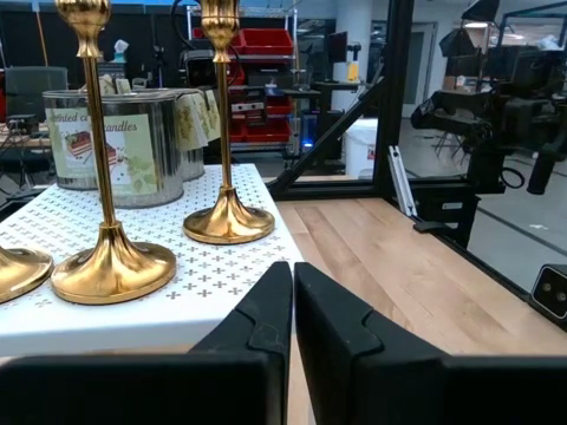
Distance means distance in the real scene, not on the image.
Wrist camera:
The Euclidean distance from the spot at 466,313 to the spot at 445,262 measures 12.5 centimeters.
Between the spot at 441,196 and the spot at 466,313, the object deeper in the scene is the spot at 441,196.
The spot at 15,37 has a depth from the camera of 352.5 centimeters.
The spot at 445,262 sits 54.4 centimeters from the camera.
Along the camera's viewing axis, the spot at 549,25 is 428.6 centimeters out.
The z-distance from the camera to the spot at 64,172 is 35.7 centimeters.
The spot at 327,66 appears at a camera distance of 368.7 centimeters.
